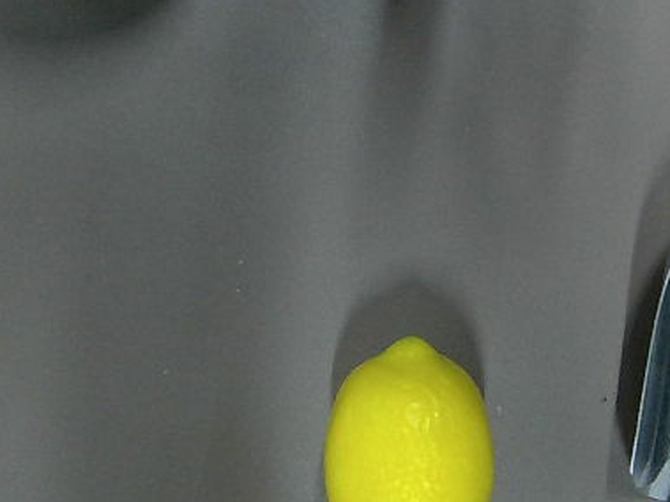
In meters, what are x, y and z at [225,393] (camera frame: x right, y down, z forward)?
(-0.045, 0.059, 0.354)

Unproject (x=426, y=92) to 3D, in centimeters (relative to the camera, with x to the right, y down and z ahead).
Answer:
(3.9, -6.8, 34.4)

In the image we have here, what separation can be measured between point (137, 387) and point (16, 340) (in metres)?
0.053

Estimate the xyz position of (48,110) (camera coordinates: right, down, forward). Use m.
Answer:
(-0.119, -0.059, 0.349)

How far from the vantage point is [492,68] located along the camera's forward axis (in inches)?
13.51

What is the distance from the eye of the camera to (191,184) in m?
0.349

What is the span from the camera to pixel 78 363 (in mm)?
354

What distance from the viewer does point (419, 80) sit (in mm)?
344

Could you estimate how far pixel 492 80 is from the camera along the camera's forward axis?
343mm

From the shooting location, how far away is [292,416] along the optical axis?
1.159 ft

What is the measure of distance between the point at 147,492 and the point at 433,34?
22.7 centimetres

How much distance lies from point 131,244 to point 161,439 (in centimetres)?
8.2

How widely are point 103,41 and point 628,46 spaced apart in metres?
0.224

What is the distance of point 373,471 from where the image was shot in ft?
0.963

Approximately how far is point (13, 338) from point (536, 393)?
220 mm

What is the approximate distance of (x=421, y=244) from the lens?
0.348 meters

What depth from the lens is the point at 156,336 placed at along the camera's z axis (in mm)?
353

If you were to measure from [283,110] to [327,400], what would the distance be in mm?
124
